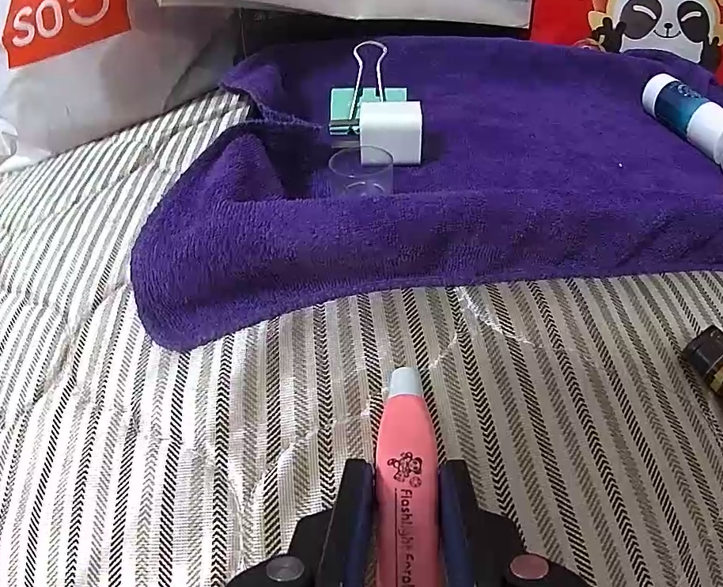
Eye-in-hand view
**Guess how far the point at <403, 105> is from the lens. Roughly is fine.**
22 cm

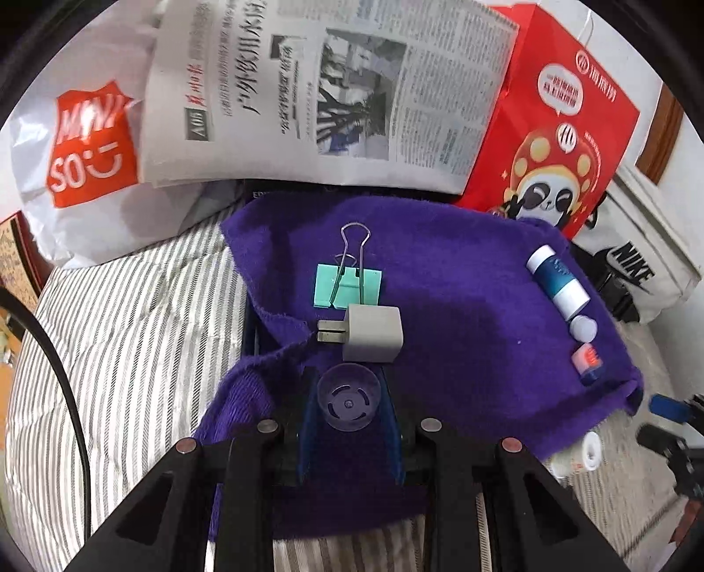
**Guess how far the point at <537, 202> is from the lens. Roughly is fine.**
23 cm

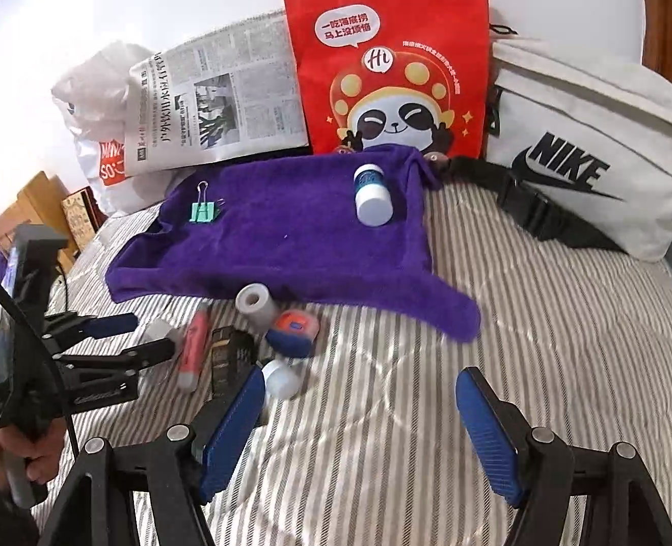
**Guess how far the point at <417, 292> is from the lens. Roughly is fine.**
22 cm

